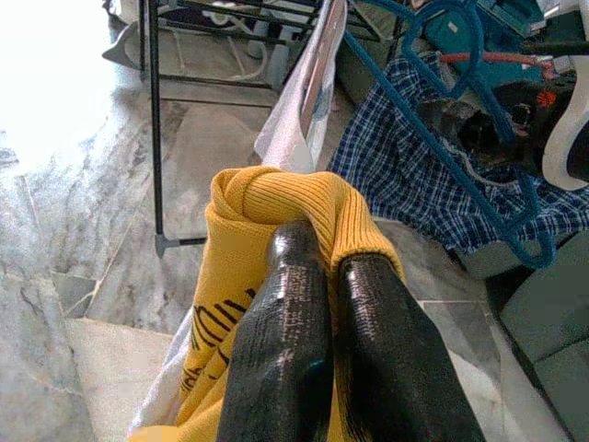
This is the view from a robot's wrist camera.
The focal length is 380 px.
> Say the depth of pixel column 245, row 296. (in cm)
Roughly 11.8 cm from the viewpoint.
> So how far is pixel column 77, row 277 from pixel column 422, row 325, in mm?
approx 951 mm
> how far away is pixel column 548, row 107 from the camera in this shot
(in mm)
234 mm or so.
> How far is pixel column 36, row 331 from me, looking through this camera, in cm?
It's 75.6 cm away.
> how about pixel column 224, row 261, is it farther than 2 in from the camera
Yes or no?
Yes
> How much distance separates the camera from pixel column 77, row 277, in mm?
It's 847 mm away.
